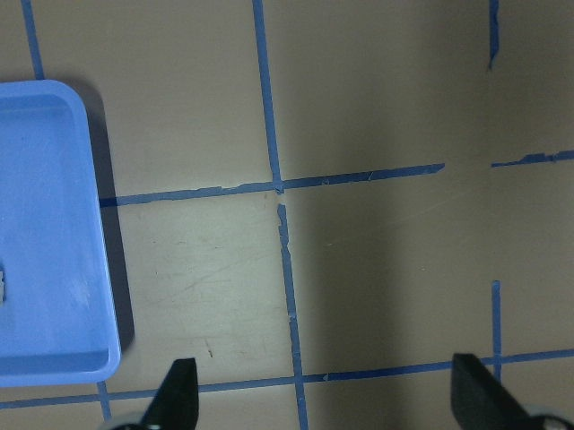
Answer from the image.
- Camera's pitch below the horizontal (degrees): 80 degrees
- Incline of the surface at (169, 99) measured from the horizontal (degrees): 0 degrees
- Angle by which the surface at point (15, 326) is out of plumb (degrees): 89 degrees
